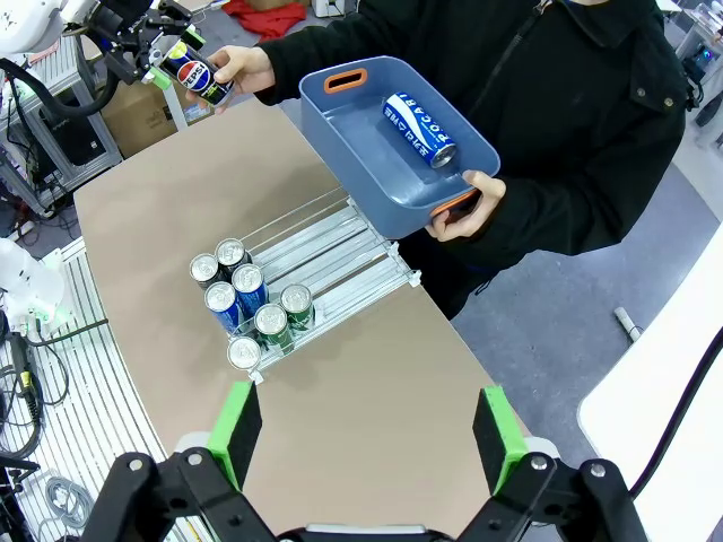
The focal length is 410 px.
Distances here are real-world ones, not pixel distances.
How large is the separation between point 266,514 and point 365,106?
0.733m

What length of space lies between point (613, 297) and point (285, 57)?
78.43 inches

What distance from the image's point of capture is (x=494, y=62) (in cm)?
56.2

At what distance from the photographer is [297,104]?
215.9 cm

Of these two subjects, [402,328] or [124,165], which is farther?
[124,165]

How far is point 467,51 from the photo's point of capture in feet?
1.897

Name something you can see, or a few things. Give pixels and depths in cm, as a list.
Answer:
- dispenser [329, 242]: 83.7 cm

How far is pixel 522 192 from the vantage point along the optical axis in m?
0.546

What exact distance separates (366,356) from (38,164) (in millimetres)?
2037

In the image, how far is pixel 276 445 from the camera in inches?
26.53

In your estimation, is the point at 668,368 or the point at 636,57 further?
the point at 668,368

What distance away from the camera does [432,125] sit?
0.585 meters

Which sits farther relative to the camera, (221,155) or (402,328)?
(221,155)

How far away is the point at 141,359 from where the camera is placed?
71.5 centimetres

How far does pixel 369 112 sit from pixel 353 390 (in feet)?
1.617

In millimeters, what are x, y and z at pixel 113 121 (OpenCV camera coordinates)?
(-1250, -819, 1681)

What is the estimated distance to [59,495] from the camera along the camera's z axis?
677 mm

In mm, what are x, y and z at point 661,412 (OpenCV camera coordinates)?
(707, 305, 729)
